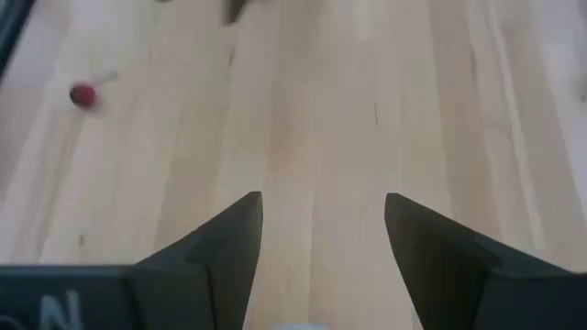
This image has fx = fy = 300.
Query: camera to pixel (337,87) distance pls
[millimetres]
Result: 328
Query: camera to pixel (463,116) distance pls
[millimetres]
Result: 329
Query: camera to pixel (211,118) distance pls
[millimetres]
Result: 305
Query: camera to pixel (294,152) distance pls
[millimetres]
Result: 300
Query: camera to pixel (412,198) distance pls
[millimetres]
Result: 293
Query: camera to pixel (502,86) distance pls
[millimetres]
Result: 346
